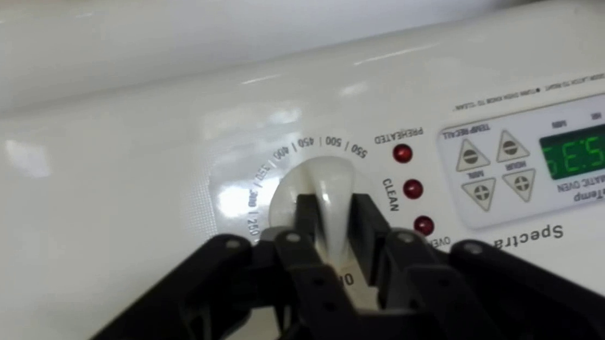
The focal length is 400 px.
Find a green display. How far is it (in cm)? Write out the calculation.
Pixel: (574, 148)
Endpoints: (571, 131), (580, 173)
Span in the image = sqrt((580 - 571)^2 + (173 - 131)^2) = 43 px
Physical span: about 2.1 cm
Depth = focal length * physical span / span in the image = 400 * 2.1 / 43 = 19.5 cm
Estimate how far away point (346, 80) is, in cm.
19.5
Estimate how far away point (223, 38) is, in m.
0.286
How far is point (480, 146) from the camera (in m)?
0.195
